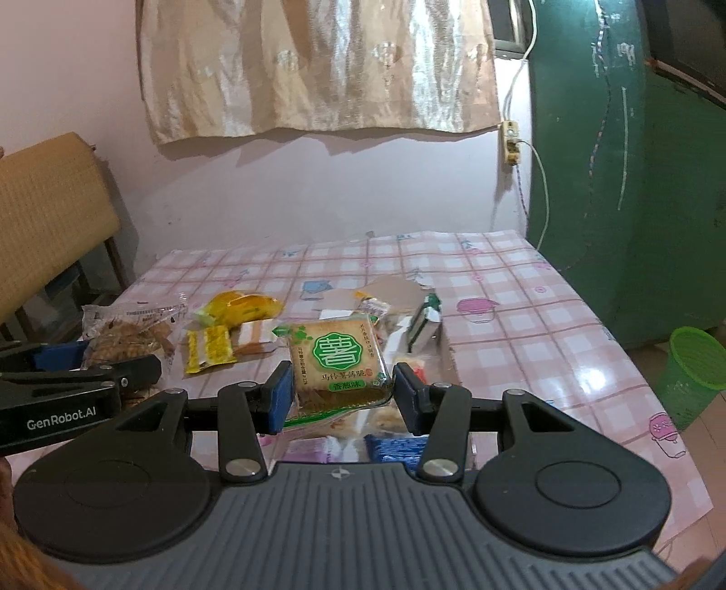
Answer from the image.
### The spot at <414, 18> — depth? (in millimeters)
806

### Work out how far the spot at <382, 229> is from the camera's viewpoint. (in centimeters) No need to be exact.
120

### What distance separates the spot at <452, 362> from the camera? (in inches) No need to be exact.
12

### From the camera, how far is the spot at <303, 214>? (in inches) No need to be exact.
46

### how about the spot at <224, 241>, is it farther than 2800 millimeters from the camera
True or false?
False.

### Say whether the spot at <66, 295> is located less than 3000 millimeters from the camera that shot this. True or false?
True.

